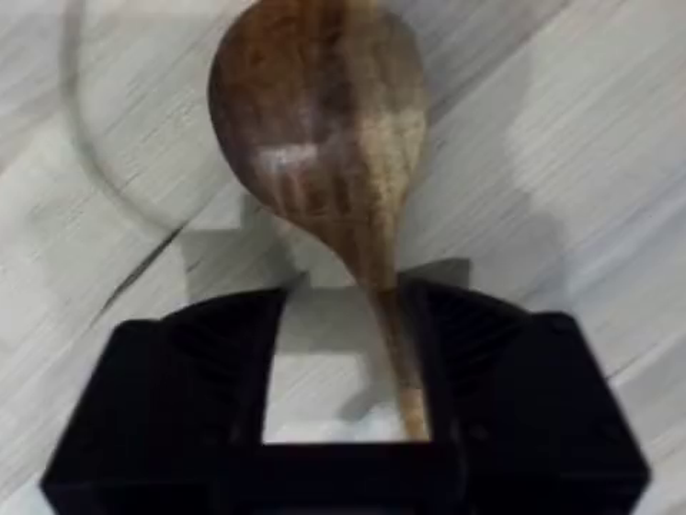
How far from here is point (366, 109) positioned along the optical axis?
0.151 m

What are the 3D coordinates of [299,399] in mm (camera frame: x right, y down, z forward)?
(-19, 61, 225)

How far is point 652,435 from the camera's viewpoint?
0.802ft

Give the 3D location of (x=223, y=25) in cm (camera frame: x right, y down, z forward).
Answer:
(-3.8, -7.5, 16.7)

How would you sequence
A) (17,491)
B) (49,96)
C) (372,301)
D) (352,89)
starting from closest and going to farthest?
(352,89)
(49,96)
(372,301)
(17,491)

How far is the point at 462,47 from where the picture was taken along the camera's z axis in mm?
174

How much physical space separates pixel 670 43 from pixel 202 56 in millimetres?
158

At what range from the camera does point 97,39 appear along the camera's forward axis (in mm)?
166

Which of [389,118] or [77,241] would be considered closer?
[389,118]

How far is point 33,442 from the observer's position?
225mm

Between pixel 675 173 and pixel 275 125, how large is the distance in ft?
0.494

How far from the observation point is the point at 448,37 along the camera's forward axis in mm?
172

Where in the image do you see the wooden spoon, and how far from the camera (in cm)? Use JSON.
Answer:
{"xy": [325, 129], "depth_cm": 15.1}

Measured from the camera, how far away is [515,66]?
0.580 ft

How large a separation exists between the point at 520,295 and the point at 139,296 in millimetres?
151

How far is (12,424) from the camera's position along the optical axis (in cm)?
22.1

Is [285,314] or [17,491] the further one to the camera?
[17,491]

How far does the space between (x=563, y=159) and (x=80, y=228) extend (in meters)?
0.178
